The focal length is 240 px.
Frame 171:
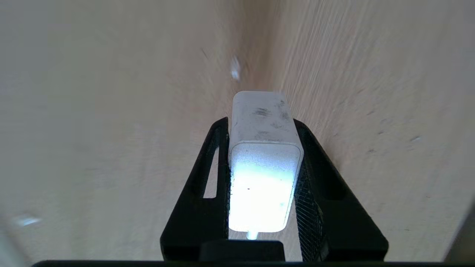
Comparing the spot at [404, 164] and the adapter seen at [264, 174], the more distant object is the spot at [404, 164].
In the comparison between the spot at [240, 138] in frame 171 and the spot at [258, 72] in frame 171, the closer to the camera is the spot at [240, 138] in frame 171.
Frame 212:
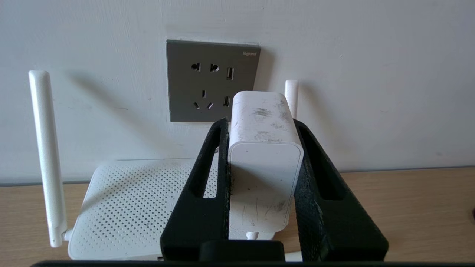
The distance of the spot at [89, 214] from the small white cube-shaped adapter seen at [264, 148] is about 0.229 m.
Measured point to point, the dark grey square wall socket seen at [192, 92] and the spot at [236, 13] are 0.088 m apart.
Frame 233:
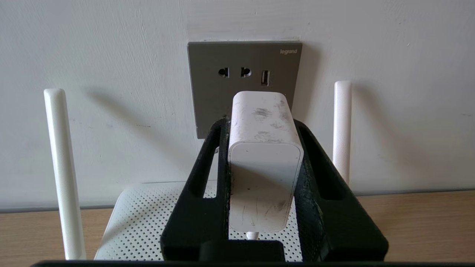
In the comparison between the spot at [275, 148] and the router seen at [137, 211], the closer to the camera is the spot at [275, 148].
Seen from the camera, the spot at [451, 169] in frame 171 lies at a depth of 0.181 m.
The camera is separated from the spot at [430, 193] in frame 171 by 0.185 m.
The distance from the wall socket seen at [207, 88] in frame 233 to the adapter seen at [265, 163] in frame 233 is 0.124 m.
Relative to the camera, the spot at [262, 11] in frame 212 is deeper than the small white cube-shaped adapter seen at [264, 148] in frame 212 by 0.134 m.
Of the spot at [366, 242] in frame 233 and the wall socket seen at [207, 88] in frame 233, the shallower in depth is the spot at [366, 242] in frame 233.
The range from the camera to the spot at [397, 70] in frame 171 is 0.164 m.
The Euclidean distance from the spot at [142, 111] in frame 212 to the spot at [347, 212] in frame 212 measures 0.240 m.
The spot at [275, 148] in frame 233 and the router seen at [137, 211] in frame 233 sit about 0.197 m from each other.
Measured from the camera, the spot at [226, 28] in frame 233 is 0.186 m away.
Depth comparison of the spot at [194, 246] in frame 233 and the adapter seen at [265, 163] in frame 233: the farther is the adapter seen at [265, 163] in frame 233.
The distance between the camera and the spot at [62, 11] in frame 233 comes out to 0.171 m.
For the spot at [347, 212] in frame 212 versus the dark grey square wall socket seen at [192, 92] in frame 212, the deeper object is the dark grey square wall socket seen at [192, 92] in frame 212.
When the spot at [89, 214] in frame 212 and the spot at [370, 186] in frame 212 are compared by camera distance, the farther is the spot at [370, 186] in frame 212.
